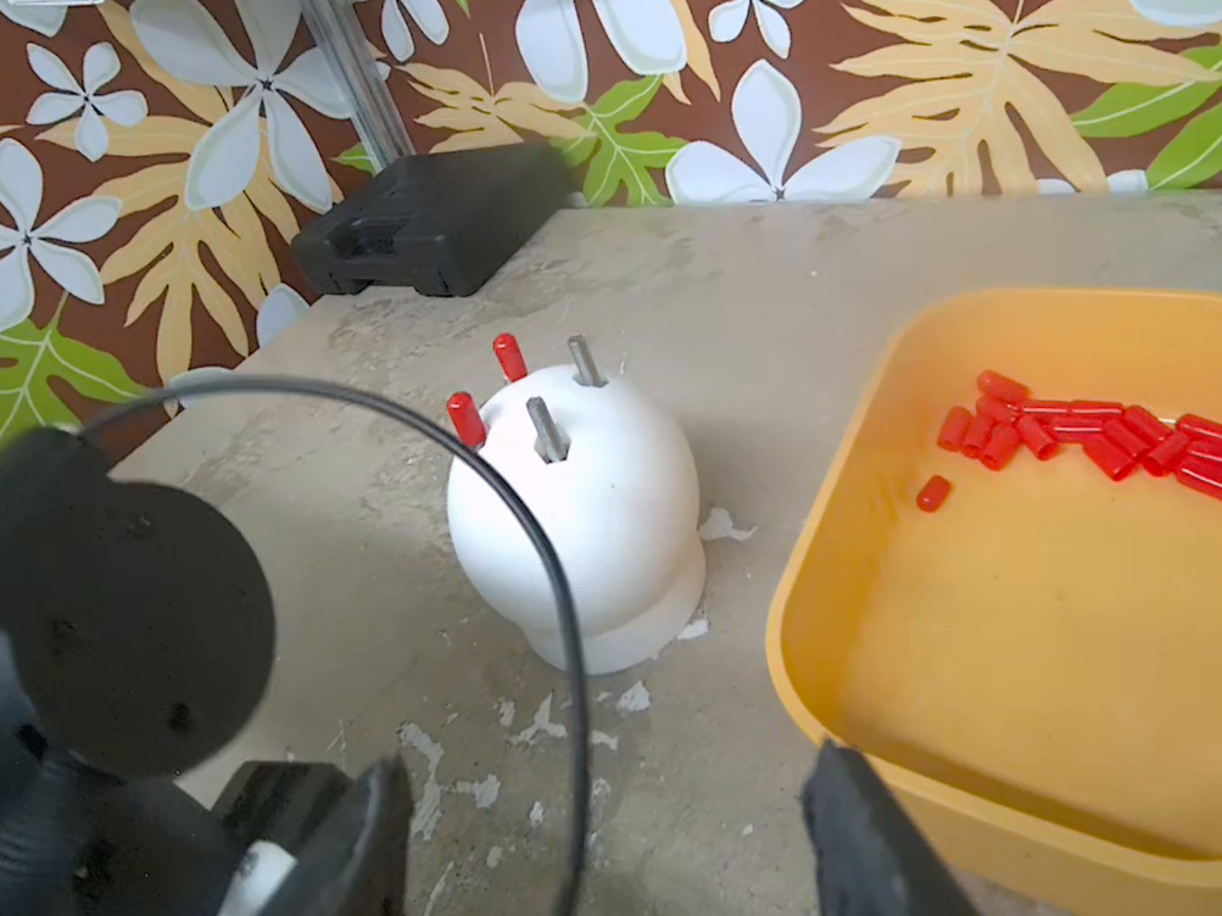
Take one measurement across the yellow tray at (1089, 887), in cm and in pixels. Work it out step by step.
True size ≈ 24.4 cm
Edge pixels: (1063, 909), (1077, 288)
Size in pixels = √((1077 - 1063)² + (909 - 288)²) = 621 px
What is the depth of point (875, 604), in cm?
35.4
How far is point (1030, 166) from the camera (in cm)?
61.0
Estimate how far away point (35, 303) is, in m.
0.707
